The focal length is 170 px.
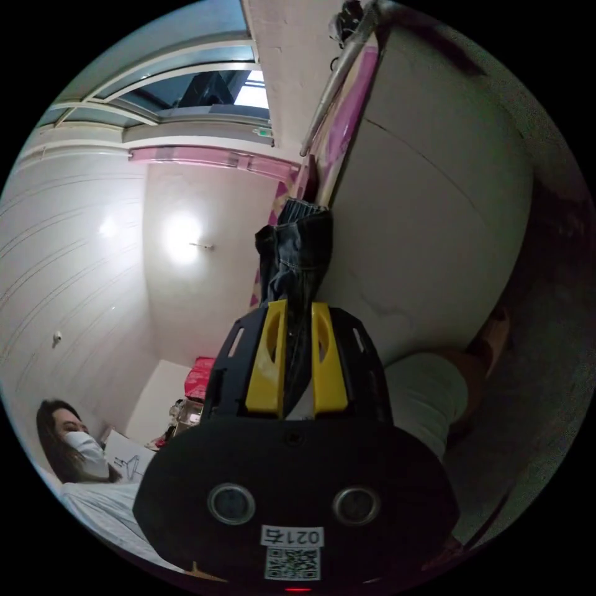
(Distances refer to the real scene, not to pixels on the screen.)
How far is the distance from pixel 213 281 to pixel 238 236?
93.5 centimetres

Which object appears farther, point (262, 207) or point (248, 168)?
point (262, 207)

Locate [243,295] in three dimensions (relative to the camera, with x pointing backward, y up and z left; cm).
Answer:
(-305.3, 11.1, 103.6)

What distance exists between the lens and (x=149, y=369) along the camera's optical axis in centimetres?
300.3

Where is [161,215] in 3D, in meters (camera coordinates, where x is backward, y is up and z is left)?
(-2.115, 1.415, 2.289)

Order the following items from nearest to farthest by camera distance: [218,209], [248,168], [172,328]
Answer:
[248,168] < [218,209] < [172,328]

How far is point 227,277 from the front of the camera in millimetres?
2851

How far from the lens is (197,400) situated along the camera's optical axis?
2994 mm

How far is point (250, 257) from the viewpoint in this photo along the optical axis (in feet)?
8.95

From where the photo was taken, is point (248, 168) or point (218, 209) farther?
point (218, 209)

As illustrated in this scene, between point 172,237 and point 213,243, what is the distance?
0.77m

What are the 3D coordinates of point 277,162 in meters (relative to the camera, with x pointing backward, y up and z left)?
(-1.733, 1.690, 0.275)

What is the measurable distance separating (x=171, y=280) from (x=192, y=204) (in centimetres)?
143.1

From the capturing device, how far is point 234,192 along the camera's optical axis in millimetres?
2194

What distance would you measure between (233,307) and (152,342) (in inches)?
92.84

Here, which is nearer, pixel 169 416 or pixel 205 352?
pixel 169 416

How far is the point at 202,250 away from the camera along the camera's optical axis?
2548mm

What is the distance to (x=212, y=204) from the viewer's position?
7.295 feet

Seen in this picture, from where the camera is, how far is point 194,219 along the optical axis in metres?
2.28

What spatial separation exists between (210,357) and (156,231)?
2931mm

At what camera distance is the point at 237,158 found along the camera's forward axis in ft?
5.38

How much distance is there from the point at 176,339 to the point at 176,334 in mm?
176

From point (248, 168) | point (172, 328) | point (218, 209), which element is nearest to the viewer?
point (248, 168)
